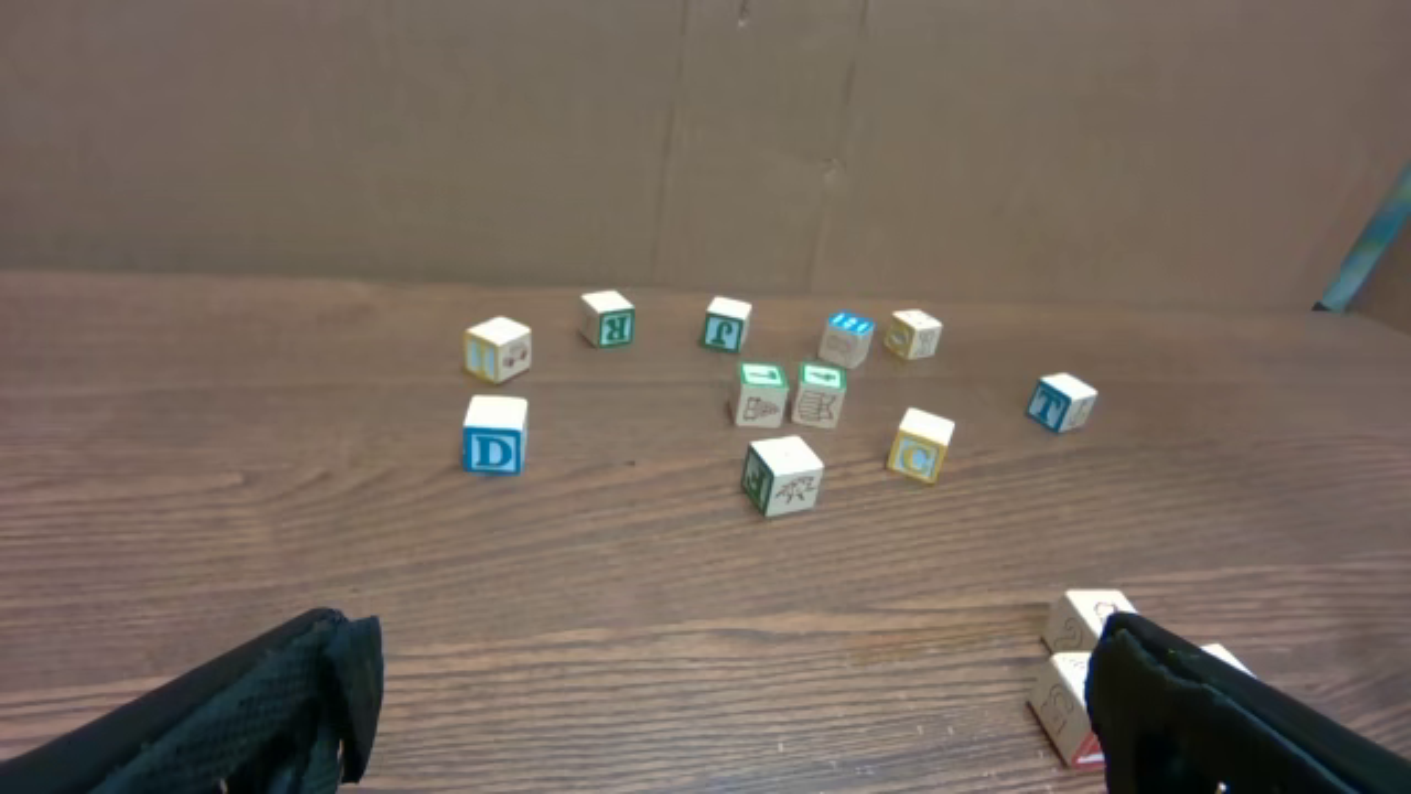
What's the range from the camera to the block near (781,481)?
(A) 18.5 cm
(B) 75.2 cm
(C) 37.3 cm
C
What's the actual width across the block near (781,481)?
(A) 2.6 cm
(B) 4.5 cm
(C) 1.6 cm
B
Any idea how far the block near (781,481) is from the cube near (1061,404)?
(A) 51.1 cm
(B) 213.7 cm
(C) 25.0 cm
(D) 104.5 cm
C
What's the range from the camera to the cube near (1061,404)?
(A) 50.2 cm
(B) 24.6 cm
A
